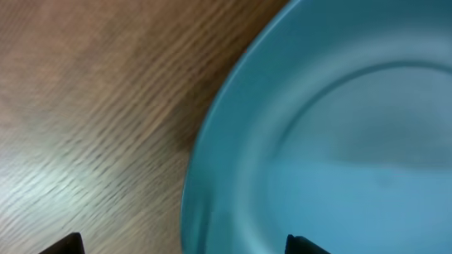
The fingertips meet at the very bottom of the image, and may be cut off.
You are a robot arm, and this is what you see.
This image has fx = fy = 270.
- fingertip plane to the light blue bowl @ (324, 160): 5.1 cm
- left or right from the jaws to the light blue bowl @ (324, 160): right
